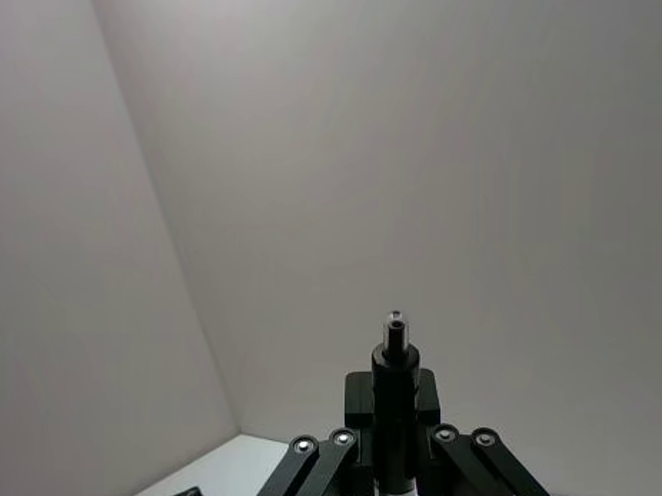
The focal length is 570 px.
[request] Estimate how far the point at column 83, row 167 lies from the point at column 0, row 409 in the physical scene. Answer in a sentence.
[reply] Between the point at column 0, row 409 and the point at column 83, row 167, the distance is 0.355 m.
[request] I'm wondering how far the point at column 56, row 389 is from the spot at column 396, row 400. Answer in a sentence.
[reply] The straight-line distance between the spot at column 396, row 400 and the point at column 56, row 389 is 0.816 m.
[request] what is distance of the spot at column 396, row 400 to the camera
Answer in a sentence.
[reply] The estimated depth of the spot at column 396, row 400 from the camera is 0.146 m.
[request] Give me the range from the camera to the point at column 0, row 409. Answer in a sentence.
[reply] The point at column 0, row 409 sits 0.790 m from the camera.
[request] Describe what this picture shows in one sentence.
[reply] A black mechanical gripper with jointed arms and a metal-tipped central rod is seen in front of plain grey walls that meet in a corner, with a bit of white surface at the bottom left.
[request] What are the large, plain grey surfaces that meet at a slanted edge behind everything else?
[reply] Walls
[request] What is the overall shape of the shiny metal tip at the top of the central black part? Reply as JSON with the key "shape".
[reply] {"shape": "cylinder"}
